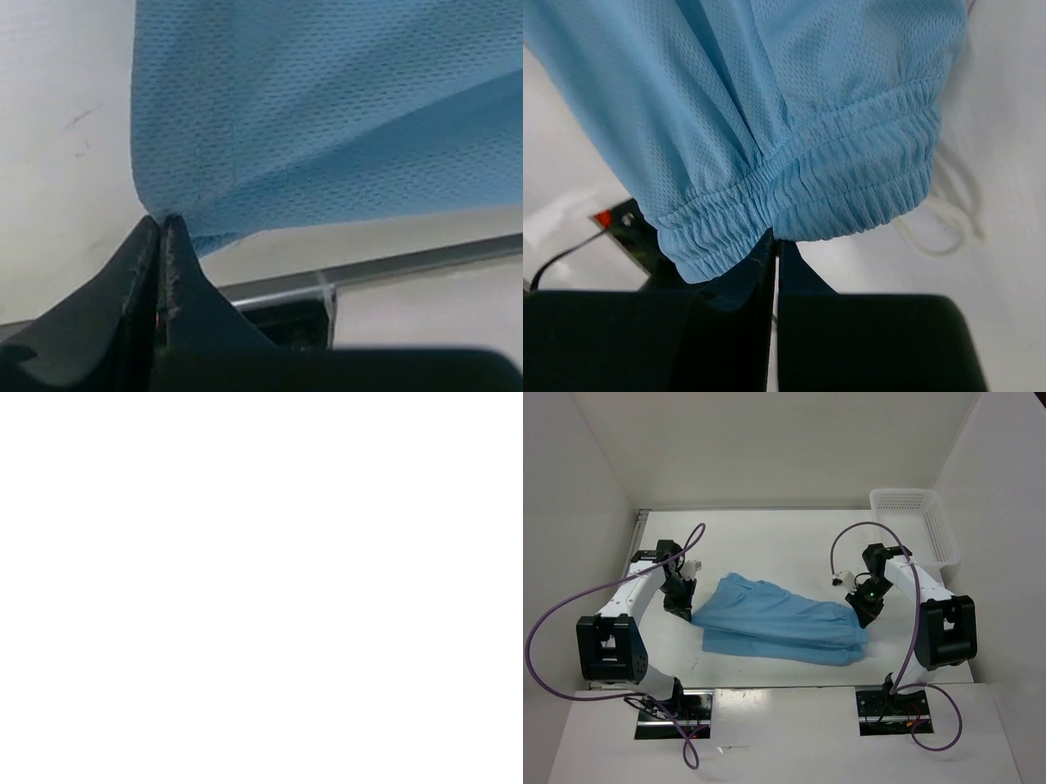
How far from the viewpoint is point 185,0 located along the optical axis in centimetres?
16.3

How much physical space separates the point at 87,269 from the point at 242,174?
0.479 ft

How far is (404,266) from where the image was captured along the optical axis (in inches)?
13.89

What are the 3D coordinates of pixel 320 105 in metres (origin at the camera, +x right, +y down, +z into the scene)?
(0.016, -0.026, 0.187)

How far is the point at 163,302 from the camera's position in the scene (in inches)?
3.76

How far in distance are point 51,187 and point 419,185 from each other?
139 millimetres

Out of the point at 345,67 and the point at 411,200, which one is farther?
the point at 411,200

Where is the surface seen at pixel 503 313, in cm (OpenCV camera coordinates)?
(13.9, 6.7, 40.3)

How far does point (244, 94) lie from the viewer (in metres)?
0.176

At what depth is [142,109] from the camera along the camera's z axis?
0.551 ft

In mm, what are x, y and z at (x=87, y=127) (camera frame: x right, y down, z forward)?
(-64, -25, 237)

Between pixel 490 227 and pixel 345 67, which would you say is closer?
pixel 345 67

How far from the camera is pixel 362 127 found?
19.5cm

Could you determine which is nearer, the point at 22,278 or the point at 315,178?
the point at 315,178

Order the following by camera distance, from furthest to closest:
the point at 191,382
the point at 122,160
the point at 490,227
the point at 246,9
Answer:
the point at 490,227 → the point at 122,160 → the point at 246,9 → the point at 191,382

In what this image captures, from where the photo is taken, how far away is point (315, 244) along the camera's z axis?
1.063ft

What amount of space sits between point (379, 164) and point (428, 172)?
0.017m

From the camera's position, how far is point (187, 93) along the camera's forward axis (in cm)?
16.9

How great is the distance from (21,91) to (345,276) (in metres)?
0.197

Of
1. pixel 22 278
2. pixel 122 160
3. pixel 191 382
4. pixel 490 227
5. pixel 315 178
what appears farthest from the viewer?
pixel 490 227

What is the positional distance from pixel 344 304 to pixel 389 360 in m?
0.329

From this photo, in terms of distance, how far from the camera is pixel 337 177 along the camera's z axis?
208 millimetres
